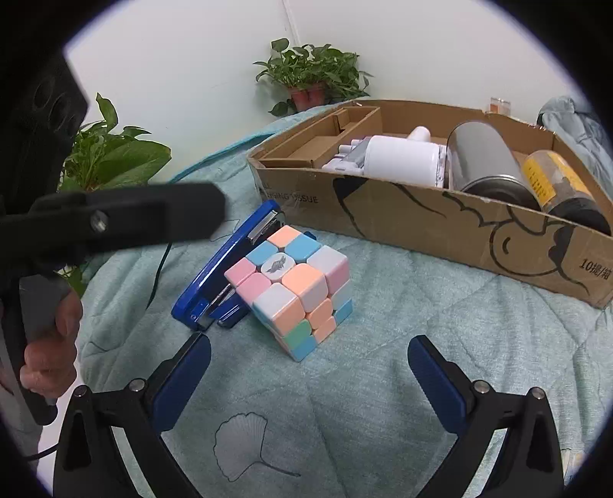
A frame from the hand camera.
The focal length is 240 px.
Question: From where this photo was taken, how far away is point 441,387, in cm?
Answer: About 7.0 cm.

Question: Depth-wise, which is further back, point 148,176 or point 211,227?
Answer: Point 148,176.

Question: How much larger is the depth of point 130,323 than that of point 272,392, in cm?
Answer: About 6.6 cm.

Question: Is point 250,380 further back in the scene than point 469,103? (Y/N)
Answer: N.

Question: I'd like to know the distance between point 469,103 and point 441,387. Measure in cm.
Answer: About 105.1 cm.

